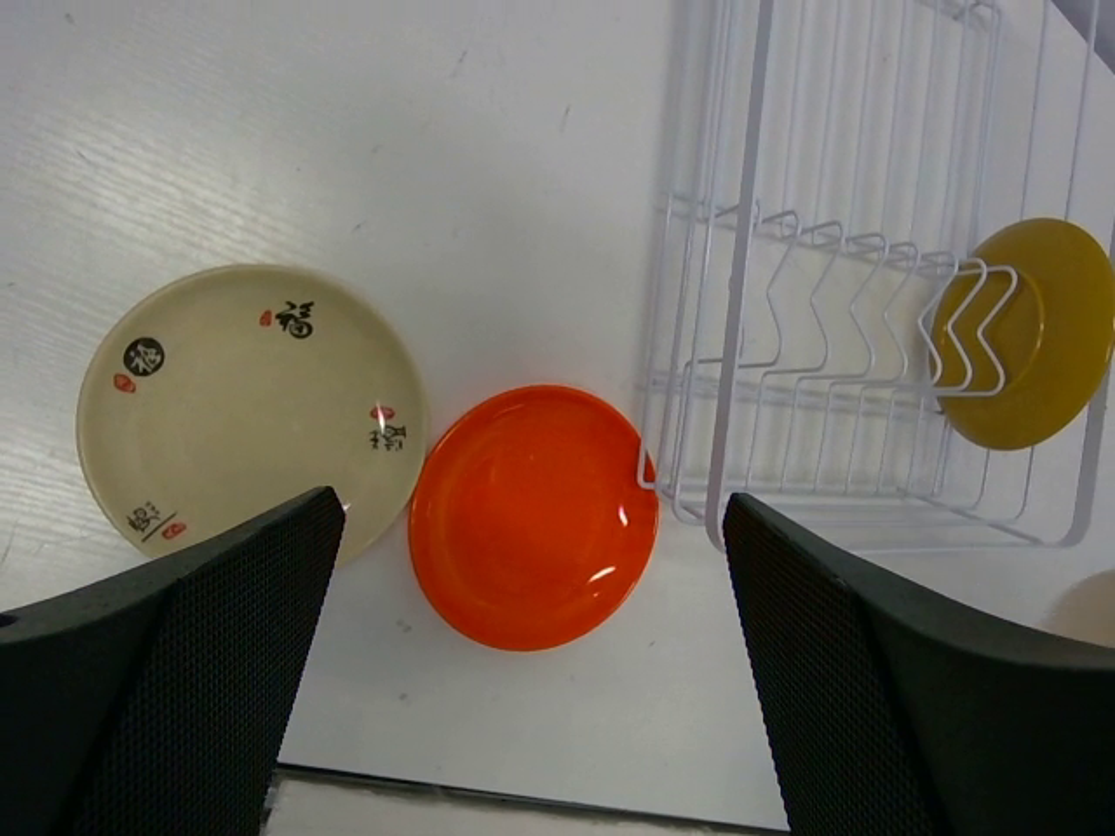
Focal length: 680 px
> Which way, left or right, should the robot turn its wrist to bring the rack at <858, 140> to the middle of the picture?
Right
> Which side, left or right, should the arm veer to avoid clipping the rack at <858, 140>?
Left
